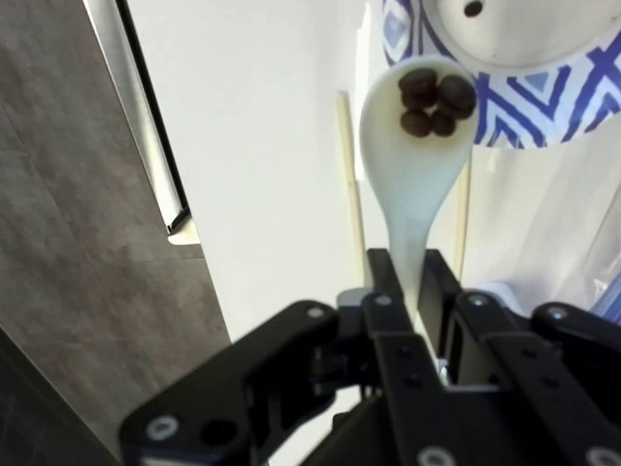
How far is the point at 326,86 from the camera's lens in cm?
24.9

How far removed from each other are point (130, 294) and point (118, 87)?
1.566m

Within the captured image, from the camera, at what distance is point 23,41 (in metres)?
1.086

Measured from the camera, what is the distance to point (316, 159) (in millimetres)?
282

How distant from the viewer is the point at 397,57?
0.205m

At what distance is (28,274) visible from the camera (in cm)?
164.7

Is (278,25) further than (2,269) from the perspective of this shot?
No

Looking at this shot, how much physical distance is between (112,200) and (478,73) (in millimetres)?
1356

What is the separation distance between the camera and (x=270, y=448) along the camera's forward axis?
0.102m

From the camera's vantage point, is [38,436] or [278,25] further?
[38,436]

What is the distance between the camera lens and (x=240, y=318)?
395mm

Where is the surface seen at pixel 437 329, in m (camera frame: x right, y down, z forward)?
(0.038, 0.029, 0.141)

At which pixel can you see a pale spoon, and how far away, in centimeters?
(411, 181), 15.8 centimeters

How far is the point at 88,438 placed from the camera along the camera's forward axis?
2648 millimetres

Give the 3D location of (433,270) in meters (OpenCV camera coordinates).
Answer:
(0.039, 0.012, 0.151)

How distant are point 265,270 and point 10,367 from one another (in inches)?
86.98

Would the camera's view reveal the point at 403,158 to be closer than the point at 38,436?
Yes

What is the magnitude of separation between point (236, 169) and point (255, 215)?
39mm
